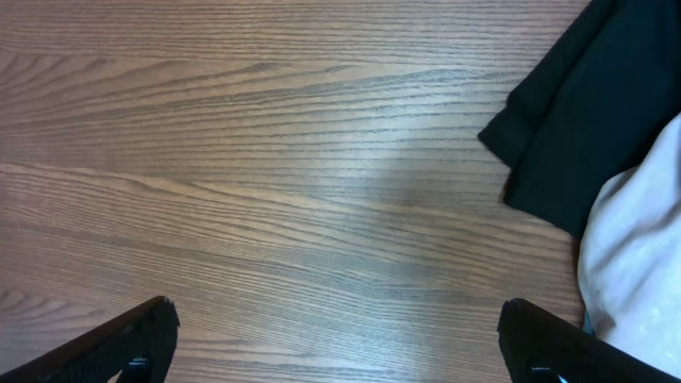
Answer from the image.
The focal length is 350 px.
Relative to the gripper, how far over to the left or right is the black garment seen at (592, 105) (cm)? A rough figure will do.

right by 19 centimetres

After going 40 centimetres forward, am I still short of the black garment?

no

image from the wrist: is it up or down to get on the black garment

up

